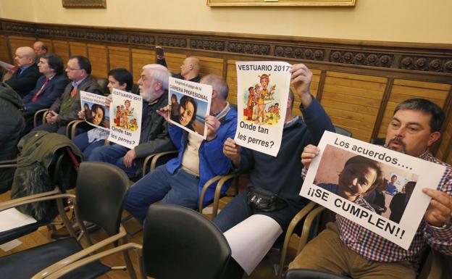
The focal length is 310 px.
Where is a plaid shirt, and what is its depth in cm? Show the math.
Location: (387, 246)
Endpoints: (348, 246), (450, 194)
Size in the image = √((450 − 348)² + (246 − 194)²) = 114 px
Real size ≈ 42.7 cm
Distance from the camera = focal length × real size ÷ size in the image = 310 × 42.7 ÷ 114 = 116.1 cm
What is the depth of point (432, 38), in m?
1.82
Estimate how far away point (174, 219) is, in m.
1.07
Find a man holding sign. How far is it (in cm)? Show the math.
Location: (274, 174)
Endpoints: (229, 277), (311, 72)
Size in the image = √((311 − 229)² + (277 − 72)²) = 221 px
Real size ≈ 106.4 cm
Distance from the camera = focal length × real size ÷ size in the image = 310 × 106.4 ÷ 221 = 149.2 cm
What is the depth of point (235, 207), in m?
1.54
